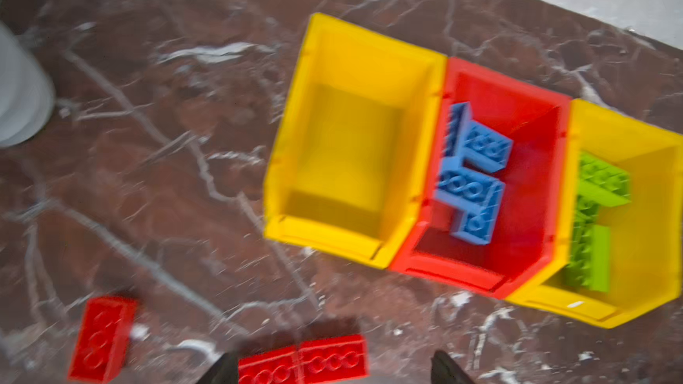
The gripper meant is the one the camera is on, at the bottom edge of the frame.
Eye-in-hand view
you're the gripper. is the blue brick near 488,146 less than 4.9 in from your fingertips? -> No
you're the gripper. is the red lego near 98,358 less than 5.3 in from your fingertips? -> No
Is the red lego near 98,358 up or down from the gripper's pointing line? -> Down
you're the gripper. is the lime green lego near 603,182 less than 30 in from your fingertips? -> Yes
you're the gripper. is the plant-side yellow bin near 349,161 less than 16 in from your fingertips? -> Yes
